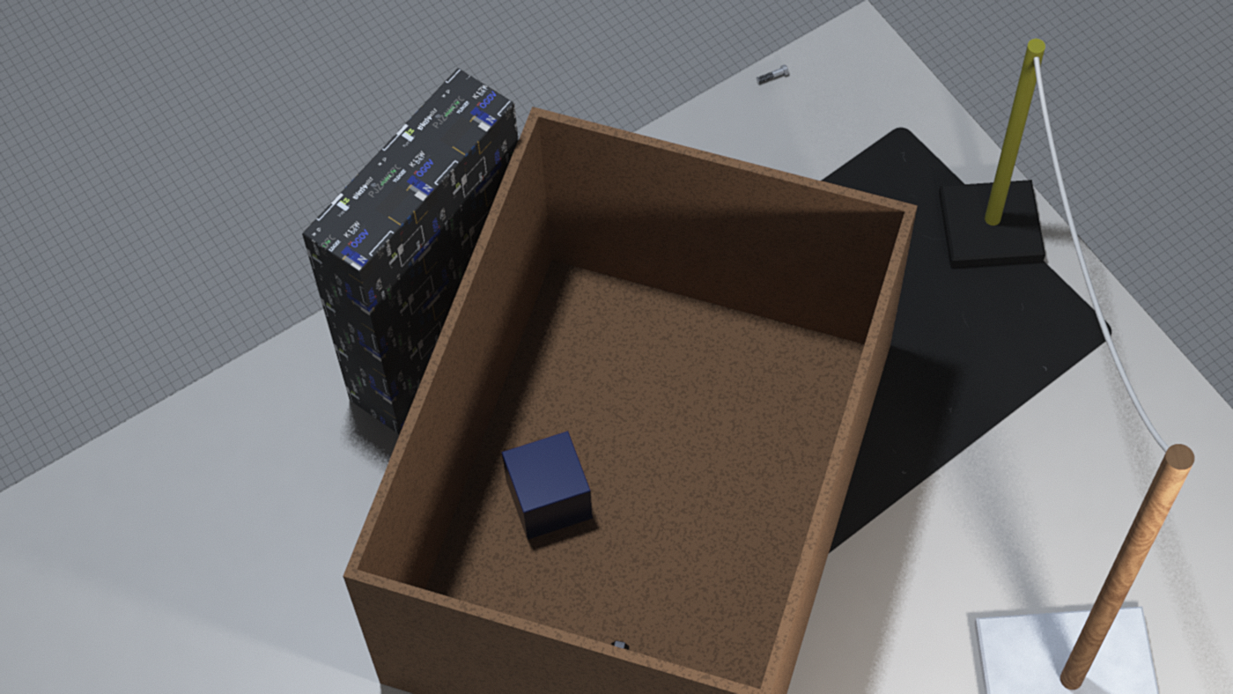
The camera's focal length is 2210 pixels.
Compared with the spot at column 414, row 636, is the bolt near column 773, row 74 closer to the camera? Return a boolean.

False

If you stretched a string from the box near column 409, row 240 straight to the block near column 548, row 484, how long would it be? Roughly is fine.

Roughly 0.2 m.

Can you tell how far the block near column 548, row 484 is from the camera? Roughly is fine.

Roughly 1.7 m.

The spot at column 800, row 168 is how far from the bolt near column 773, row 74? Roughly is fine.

Roughly 0.1 m.

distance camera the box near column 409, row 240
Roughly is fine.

Roughly 1.6 m.

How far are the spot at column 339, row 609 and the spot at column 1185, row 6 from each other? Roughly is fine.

Roughly 1.7 m.

